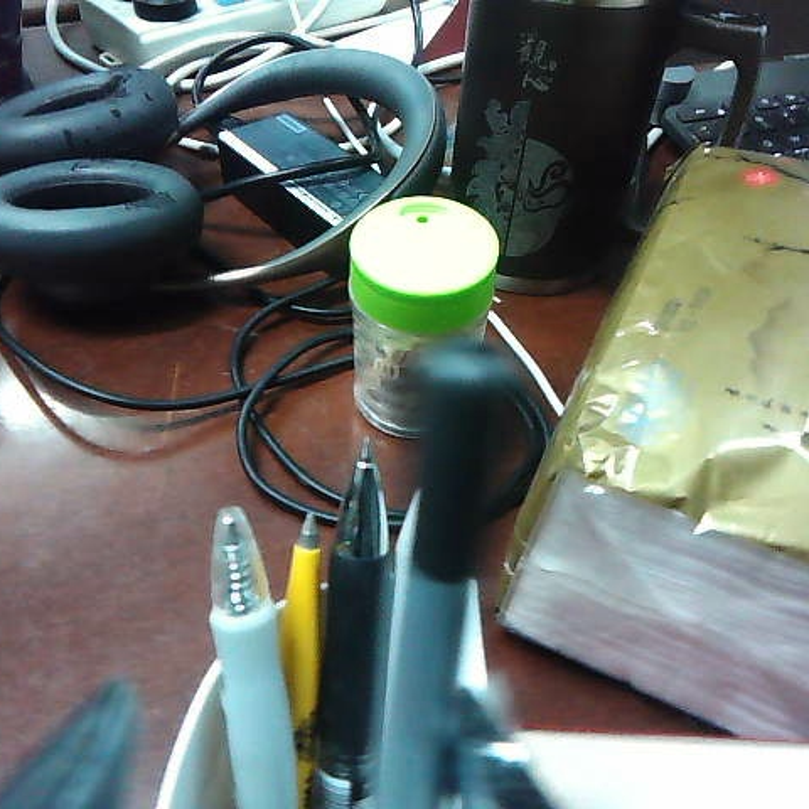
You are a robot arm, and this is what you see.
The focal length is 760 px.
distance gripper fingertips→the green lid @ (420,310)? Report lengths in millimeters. About 168 mm
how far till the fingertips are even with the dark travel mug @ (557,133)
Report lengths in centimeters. About 26.1 cm
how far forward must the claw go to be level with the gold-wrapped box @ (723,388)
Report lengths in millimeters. About 105 mm
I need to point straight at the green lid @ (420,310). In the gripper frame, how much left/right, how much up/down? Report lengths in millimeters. Right: 24 mm, then down: 23 mm
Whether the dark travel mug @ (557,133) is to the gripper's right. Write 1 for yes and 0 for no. 1
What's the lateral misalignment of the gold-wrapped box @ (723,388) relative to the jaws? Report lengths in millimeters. Right: 97 mm
